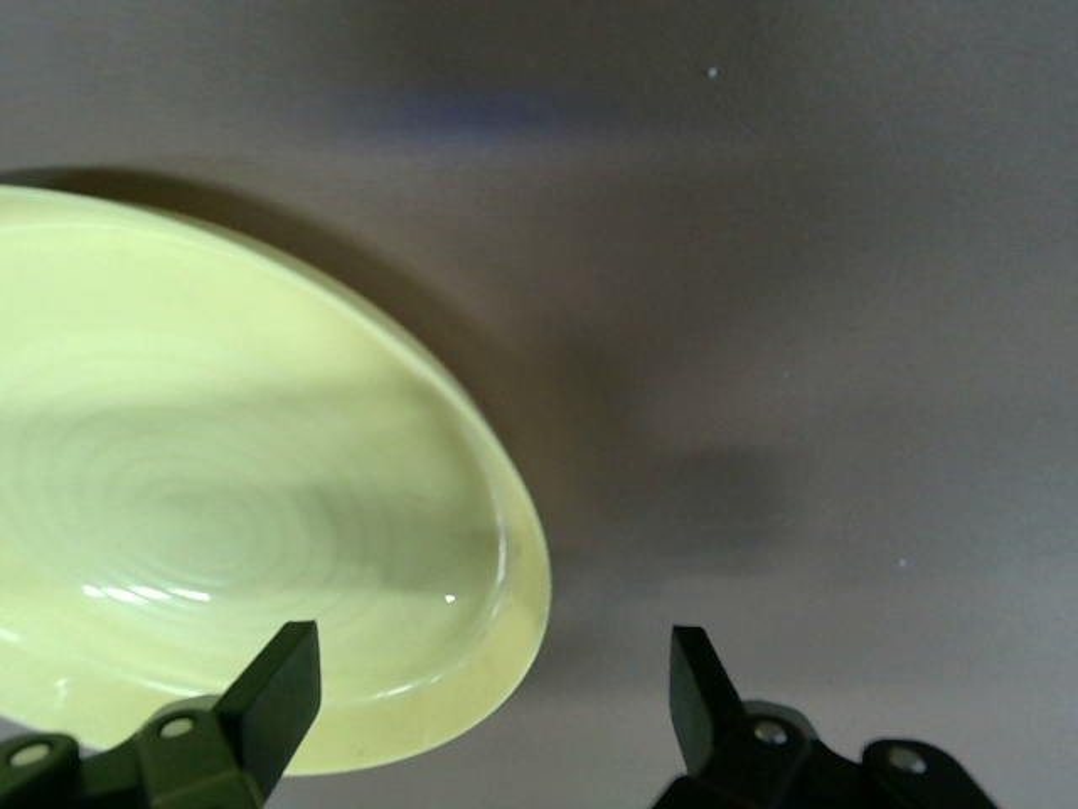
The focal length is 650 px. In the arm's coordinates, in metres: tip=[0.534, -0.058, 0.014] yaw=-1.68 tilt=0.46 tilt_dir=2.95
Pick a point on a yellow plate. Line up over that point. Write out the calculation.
Yellow plate: at (238, 455)
Where the gripper would land: (504, 598)
Error right in the picture ≈ -0.063 m
Error up in the picture ≈ 0.044 m
Picture right, in the arm's axes = (cos(yaw), sin(yaw)) = (cos(-1.68), sin(-1.68)) = (-0.109, -0.994)
Picture up, in the arm's axes = (-sin(yaw), cos(yaw)) = (0.994, -0.109)
Move = error right × picture right + error up × picture up = -0.063 × (-0.109, -0.994) + 0.044 × (0.994, -0.109) = (0.051, 0.058) m
Target = tip + move = (0.534, -0.058) + (0.051, 0.058) = (0.585, 0.000) m
Distance to move = √(0.051² + 0.058²) = 0.077 m
Lined up to begin with (within 0.02 m)? 0.077 ≥ 0.02, so no
